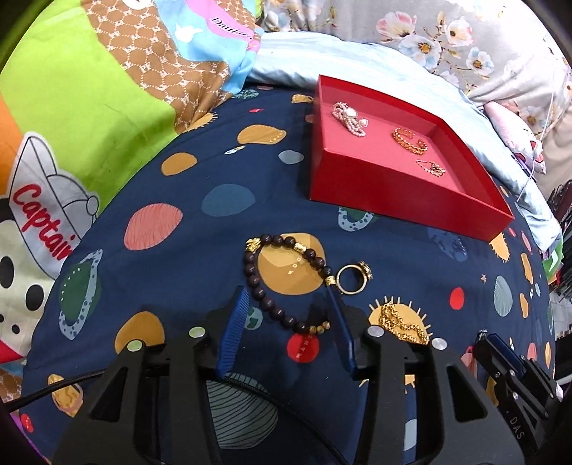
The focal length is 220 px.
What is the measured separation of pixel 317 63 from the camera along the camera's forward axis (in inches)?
13.91

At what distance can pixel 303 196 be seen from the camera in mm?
176

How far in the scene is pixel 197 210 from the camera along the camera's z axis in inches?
6.05

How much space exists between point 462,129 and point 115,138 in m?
0.606

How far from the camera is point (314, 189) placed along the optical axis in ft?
0.536

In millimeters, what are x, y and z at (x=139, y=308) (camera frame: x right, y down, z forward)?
(-88, 46, 105)

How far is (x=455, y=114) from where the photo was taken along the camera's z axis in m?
0.425

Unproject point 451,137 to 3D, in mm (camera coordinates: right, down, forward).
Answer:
(274, -157, 263)

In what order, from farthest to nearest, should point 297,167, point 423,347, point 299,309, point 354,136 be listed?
point 354,136, point 297,167, point 299,309, point 423,347

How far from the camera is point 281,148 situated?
213 mm

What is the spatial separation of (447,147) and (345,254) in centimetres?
30.3

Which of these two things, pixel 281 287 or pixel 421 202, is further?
pixel 421 202

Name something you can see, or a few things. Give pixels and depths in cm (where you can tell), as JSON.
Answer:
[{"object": "navy planet-print bedspread", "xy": [200, 229], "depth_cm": 14.5}, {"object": "thin chain", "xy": [432, 167]}, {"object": "dark bead bracelet", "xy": [282, 283]}, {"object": "red tray", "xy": [375, 186], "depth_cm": 15.2}, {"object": "braided gold cuff", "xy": [410, 140], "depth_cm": 28.6}, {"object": "gold chain", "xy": [399, 323]}]

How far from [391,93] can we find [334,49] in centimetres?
47.3

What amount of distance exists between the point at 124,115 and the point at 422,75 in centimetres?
110.7

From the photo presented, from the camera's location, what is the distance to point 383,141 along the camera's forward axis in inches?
10.36

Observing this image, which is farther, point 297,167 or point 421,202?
point 297,167

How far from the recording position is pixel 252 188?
174mm
